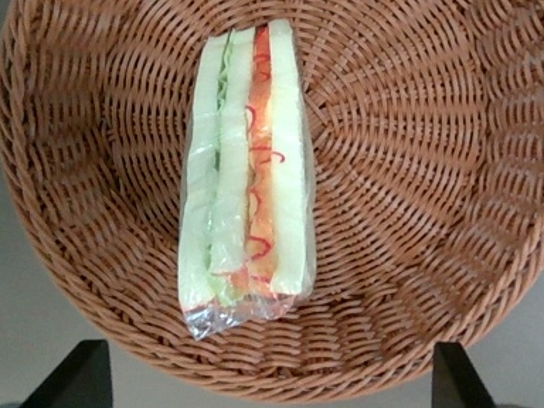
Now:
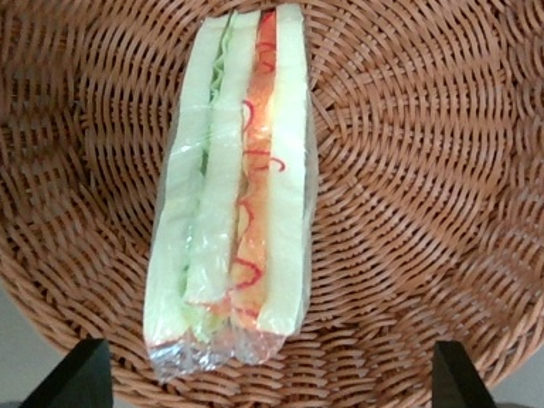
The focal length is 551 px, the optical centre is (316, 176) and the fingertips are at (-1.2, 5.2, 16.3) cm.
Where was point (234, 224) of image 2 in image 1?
[246, 208]
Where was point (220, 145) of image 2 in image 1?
[229, 144]
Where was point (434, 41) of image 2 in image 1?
[408, 40]
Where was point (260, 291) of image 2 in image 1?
[271, 260]
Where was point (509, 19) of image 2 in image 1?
[473, 14]
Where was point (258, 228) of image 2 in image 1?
[266, 210]
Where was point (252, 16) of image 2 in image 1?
[248, 32]
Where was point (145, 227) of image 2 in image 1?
[170, 223]
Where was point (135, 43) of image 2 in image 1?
[149, 63]
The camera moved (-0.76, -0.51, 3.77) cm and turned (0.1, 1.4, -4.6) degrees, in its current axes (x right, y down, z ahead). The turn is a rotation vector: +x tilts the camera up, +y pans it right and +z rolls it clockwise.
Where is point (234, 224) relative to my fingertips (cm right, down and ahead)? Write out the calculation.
Same point in image 1: (246, 208)
Lens distortion: small
Corrected for the turn = (246, 208) rotated by (-0.1, -1.4, 4.6) degrees = (230, 203)
Parallax in y = 203 - 224 = -21 px
Pixels from centre = 203 - 176 = 27 px
Depth = (focal length * move down - pixels from centre * move ahead) / parallax = (551 * (-0.51) - 27 * 3.77) / (-21) = (-281.01 - 101.79) / (-21) = -382.8 / (-21) = 18.2 cm
Right of the camera = (x - centre x) * depth / focal length = (234 - 316) * 18.2 / 551 = -2.7 cm
Down from the camera = (y - centre y) * depth / focal length = (224 - 176) * 18.2 / 551 = 1.6 cm
Offset = (right, down, depth) - fingertips = (-2.7, 1.6, 18.2) - (-1.2, 5.2, 16.3) = (-1.5, -3.6, 1.9) cm
Between the fingers? no
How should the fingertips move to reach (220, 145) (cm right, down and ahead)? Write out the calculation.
Same point in image 1: (229, 144)
Lens distortion: small
Corrected for the turn = (229, 144) rotated by (-0.1, -1.4, 4.6) degrees = (218, 137)
Parallax in y = 137 - 145 = -8 px, too small to triangulate
Depth ≈ 20.0 cm
Right of the camera = (x - centre x) * depth / focal length = (220 - 316) * 20.0 / 551 = -3.5 cm
Down from the camera = (y - centre y) * depth / focal length = (145 - 176) * 20.0 / 551 = -1.1 cm
Offset = (right, down, depth) - fingertips = (-3.5, -1.1, 20.0) - (-1.2, 5.2, 16.3) = (-2.3, -6.3, 3.7) cm
Between the fingers? no
